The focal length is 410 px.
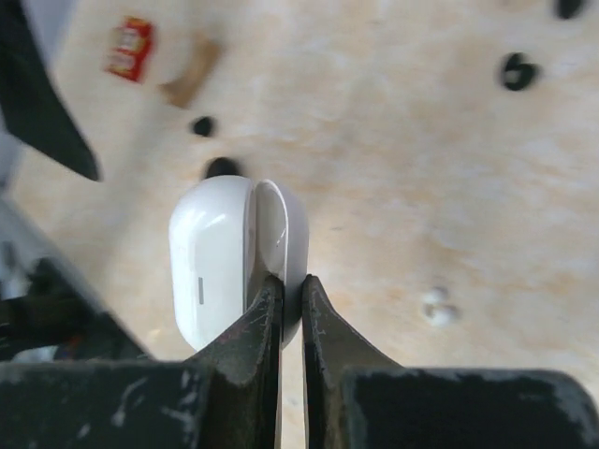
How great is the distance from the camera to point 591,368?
24.9 cm

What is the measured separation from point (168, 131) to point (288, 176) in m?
0.174

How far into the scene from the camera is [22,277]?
1.934 ft

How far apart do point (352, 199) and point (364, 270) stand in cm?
6.0

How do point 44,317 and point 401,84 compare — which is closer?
point 401,84

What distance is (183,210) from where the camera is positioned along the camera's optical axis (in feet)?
0.425

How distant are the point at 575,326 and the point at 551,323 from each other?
0.043 feet

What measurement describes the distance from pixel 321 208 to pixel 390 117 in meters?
0.095

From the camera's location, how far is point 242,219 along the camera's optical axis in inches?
5.24

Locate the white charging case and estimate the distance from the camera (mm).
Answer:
(222, 253), 134 mm

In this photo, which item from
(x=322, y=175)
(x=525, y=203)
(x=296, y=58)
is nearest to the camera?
(x=525, y=203)

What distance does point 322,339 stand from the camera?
8.7 centimetres

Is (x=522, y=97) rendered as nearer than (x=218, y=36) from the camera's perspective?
Yes

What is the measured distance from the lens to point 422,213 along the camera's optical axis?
30.9cm

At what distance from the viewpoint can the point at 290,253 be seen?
0.428 feet

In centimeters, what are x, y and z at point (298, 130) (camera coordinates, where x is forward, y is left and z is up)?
(37.2, 0.1, 8.6)

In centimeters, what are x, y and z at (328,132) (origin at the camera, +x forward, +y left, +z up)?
(35.6, -2.5, 8.1)

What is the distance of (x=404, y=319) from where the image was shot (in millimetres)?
311
